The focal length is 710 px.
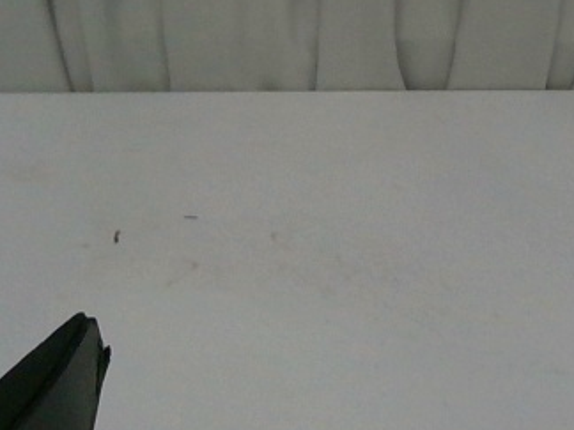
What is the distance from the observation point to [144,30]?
641 mm

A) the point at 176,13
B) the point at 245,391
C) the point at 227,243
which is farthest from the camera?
the point at 176,13

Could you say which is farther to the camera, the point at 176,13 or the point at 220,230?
the point at 176,13

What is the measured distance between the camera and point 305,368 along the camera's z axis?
426 millimetres

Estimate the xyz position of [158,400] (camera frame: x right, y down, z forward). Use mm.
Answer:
(-73, 105, 410)

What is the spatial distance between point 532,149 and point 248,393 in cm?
35.0

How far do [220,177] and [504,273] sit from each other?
23.8 cm

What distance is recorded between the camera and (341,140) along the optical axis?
0.627m

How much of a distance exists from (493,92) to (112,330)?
1.410 feet

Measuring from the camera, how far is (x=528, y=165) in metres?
0.595

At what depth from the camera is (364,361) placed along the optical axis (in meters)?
0.431

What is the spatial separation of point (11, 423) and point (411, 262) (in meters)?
0.441

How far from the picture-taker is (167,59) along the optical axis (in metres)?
0.645

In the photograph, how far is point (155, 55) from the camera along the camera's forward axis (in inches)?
25.92

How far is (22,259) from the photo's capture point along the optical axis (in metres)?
0.506

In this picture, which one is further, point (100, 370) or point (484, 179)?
point (484, 179)

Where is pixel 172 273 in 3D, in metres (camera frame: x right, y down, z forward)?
(-0.078, 0.040, 0.492)
